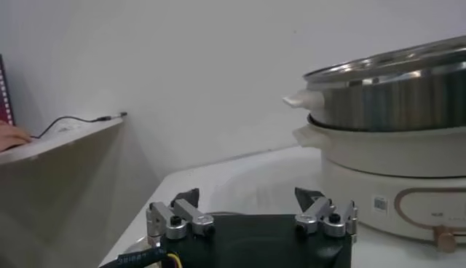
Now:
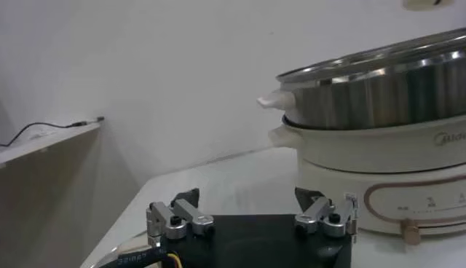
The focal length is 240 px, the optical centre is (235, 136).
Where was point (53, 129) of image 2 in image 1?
[79, 123]
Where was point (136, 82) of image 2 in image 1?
[158, 79]
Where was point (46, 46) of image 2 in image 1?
[74, 44]
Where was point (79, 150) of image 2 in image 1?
[102, 144]
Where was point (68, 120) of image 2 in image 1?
[93, 114]
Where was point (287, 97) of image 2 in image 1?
[315, 97]
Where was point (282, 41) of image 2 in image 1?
[305, 40]
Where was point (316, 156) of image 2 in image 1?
[342, 157]
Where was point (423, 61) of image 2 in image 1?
[463, 63]
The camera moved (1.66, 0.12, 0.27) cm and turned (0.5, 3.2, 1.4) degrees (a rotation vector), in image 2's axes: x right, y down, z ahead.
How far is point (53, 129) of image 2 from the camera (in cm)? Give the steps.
In image 1: (79, 123)
Lens distortion: small
With the camera's turn undone = (79, 123) rotated by (-0.5, -3.2, -1.4) degrees = (59, 129)
Shift in x = 59 - 53 = 6 px, too small to triangulate
Depth ≈ 66.4 cm
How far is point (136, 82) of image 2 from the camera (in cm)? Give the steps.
In image 1: (158, 79)
Lens distortion: small
With the camera's turn undone = (158, 79) rotated by (-0.5, -3.2, -1.4) degrees = (142, 82)
Shift in x = 142 - 136 = 6 px, too small to triangulate
Depth ≈ 69.7 cm
